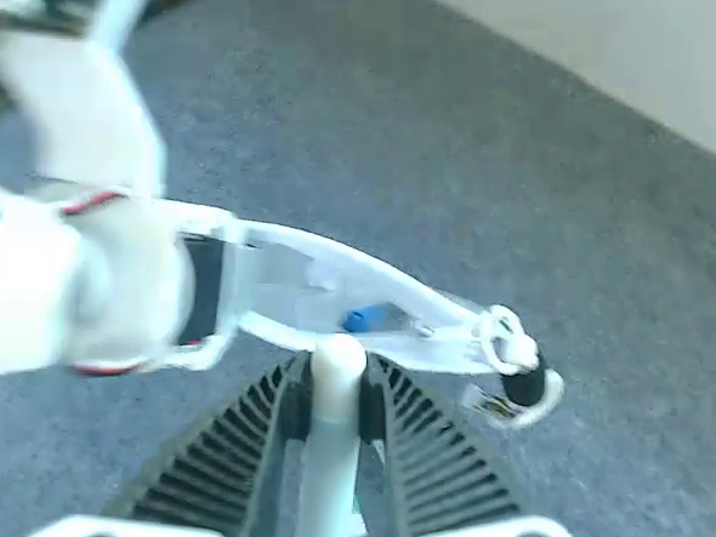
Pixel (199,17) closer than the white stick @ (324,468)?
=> no
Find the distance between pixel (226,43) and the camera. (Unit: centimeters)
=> 56.2 centimeters
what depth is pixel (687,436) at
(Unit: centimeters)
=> 33.8 centimeters
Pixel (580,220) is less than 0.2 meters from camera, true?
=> no
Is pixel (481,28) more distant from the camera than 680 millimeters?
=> no
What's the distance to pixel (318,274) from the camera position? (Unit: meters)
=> 0.212 meters
